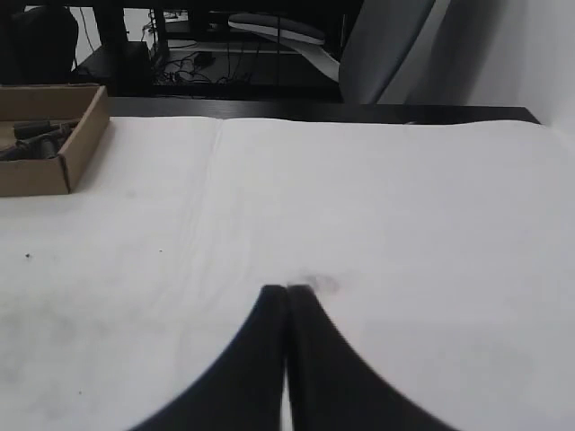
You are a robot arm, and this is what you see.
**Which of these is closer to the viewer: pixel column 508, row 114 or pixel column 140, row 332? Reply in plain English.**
It looks like pixel column 140, row 332 is nearer.

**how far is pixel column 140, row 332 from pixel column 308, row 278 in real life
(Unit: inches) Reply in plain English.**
Around 4.7in.

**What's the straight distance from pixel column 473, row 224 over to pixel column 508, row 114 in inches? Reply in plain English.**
Looks like 9.9in.

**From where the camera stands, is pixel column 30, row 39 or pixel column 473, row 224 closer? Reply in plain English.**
pixel column 473, row 224

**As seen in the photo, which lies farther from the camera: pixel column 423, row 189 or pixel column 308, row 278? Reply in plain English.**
Pixel column 423, row 189.

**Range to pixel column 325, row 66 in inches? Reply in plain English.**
It's about 48.1in away.

